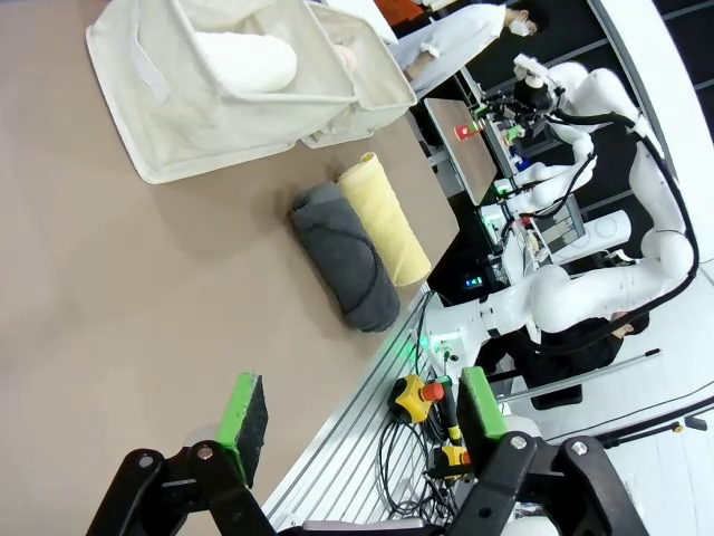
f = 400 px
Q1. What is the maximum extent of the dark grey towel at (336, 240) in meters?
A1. around 0.205 m

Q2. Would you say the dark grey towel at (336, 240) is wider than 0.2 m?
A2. No.

